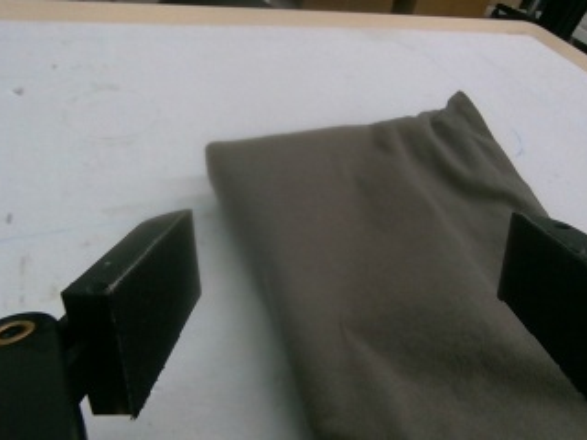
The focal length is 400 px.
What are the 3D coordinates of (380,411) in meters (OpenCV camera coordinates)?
(0.026, 0.056, 0.116)

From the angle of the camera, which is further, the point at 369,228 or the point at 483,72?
the point at 483,72

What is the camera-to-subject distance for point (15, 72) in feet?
0.802

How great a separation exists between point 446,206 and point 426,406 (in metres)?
0.100

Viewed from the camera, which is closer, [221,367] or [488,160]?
[221,367]

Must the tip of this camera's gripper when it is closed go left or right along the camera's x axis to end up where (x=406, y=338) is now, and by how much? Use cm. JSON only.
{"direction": "right", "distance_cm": 2.5}

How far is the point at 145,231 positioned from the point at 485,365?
12.2 centimetres

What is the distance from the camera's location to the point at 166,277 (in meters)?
0.084

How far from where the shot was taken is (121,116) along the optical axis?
0.232 meters

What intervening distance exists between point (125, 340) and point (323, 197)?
0.401 ft

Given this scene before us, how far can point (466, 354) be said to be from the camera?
13.8 cm

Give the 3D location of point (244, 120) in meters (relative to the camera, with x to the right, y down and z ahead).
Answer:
(-0.030, -0.062, 0.249)

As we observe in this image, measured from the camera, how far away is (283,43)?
334 mm

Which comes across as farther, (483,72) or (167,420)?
(483,72)

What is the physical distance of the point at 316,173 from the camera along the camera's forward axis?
187mm

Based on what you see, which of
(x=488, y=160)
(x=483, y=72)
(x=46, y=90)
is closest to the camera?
(x=488, y=160)

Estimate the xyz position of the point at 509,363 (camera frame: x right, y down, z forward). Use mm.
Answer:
(77, 52, 138)

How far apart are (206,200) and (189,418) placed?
10.1 cm

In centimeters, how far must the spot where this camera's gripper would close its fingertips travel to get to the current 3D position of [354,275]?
5.0

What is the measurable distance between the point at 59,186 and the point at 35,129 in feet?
0.156

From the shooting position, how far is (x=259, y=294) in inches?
6.57

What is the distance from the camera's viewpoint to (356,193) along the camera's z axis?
184mm

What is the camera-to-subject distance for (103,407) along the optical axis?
0.234ft

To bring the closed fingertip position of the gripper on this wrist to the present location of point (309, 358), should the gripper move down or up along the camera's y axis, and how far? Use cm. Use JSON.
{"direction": "down", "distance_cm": 3.7}

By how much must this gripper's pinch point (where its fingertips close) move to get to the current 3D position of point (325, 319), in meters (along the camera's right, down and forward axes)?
(-0.003, 0.027, 0.027)

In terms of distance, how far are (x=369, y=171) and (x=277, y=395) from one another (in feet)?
0.355

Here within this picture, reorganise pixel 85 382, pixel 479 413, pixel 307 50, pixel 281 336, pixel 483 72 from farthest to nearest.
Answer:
pixel 483 72 → pixel 307 50 → pixel 281 336 → pixel 479 413 → pixel 85 382
